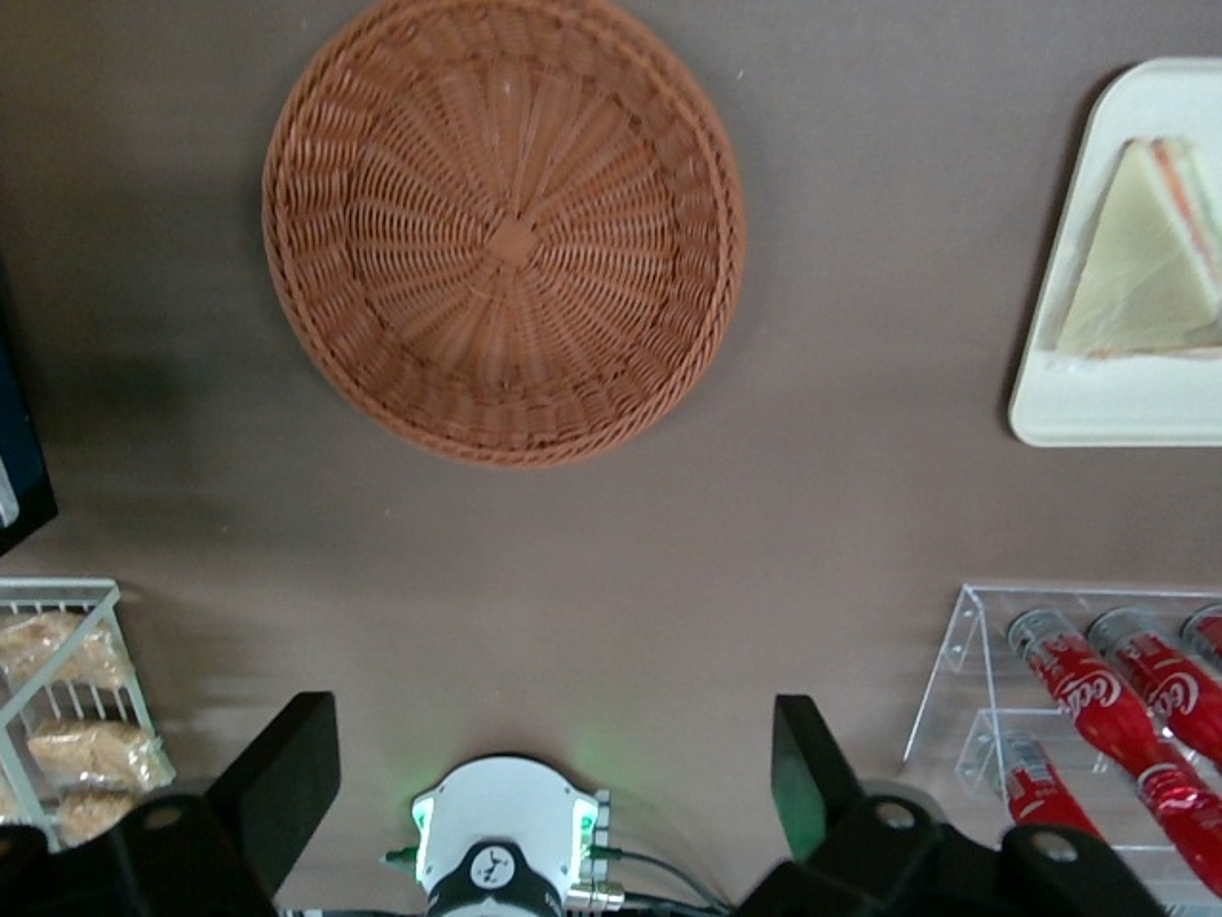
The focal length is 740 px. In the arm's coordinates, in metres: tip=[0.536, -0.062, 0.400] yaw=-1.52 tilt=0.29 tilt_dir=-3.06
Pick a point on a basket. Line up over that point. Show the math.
Basket: at (503, 195)
Going straight down, the gripper lands at: (587, 296)
Error right in the image ≈ -0.053 m
Error up in the image ≈ 0.068 m
Image right, in the arm's axes = (cos(yaw), sin(yaw)) = (cos(-1.52), sin(-1.52)) = (0.051, -0.999)
Image up, in the arm's axes = (-sin(yaw), cos(yaw)) = (0.999, 0.051)
Move = error right · image right + error up · image up = -0.053 · (0.051, -0.999) + 0.068 · (0.999, 0.051) = (0.065, 0.056) m
New position = tip + move = (0.536, -0.062) + (0.065, 0.056) = (0.601, -0.006) m
Distance to move = √(0.065² + 0.056²) = 0.086 m
Lined up before the move (within 0.02 m)? 0.086 ≥ 0.02, so no
